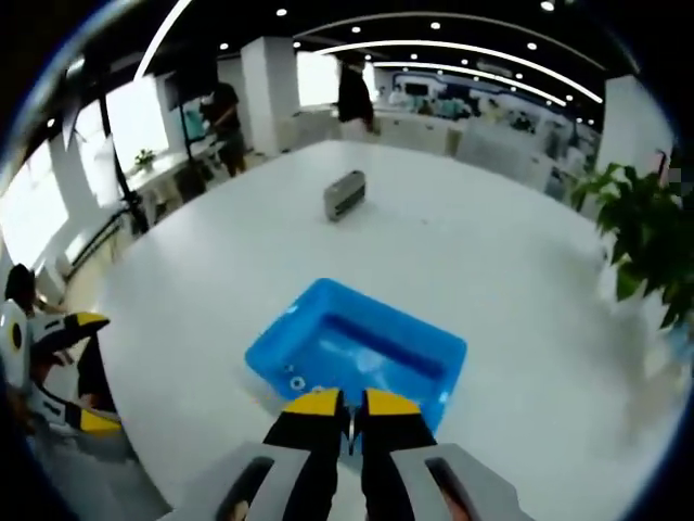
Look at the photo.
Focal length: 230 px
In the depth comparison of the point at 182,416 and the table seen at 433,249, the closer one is the point at 182,416.
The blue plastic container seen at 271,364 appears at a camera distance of 8 in.
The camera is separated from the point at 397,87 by 165 in.
